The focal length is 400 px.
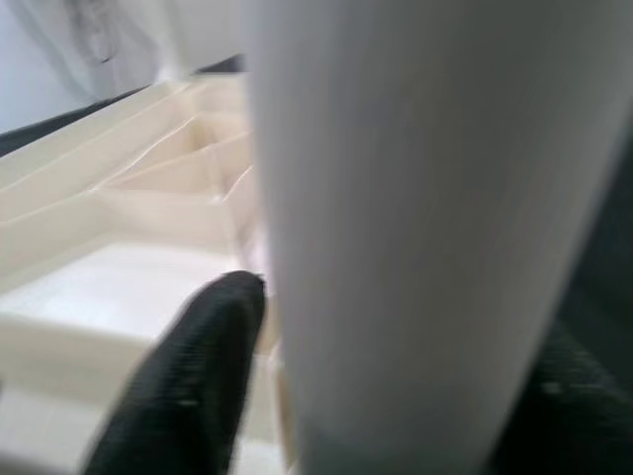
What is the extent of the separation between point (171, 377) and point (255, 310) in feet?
0.079

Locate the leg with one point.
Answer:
(415, 228)

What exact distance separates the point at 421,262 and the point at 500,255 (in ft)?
0.034

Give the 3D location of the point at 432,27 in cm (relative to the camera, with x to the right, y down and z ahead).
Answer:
(1.2, -2.1, 4.2)

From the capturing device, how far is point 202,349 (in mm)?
67

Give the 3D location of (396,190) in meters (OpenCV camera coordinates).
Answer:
(0.010, -0.005, 0.050)

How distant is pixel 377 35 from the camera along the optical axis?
0.142ft

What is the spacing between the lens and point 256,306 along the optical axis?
84 mm

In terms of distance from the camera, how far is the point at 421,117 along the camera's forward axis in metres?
0.046

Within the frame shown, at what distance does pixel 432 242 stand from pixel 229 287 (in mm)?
46

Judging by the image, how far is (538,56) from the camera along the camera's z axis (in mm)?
43

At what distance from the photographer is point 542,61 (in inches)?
1.71

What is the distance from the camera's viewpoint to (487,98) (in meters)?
0.045

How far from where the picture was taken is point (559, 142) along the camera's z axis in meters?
0.048
